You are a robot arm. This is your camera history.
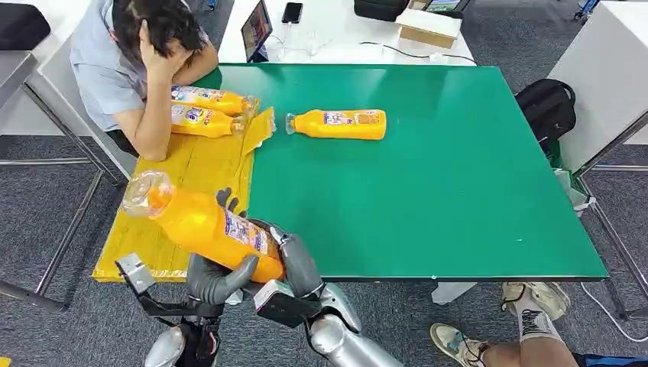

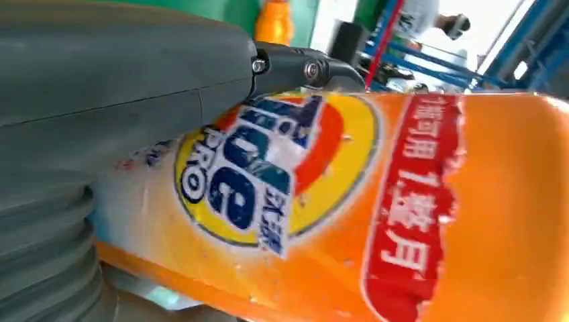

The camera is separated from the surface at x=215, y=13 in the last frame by 42.9 cm.
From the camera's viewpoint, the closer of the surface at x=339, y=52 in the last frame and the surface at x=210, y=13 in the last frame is the surface at x=210, y=13 in the last frame.
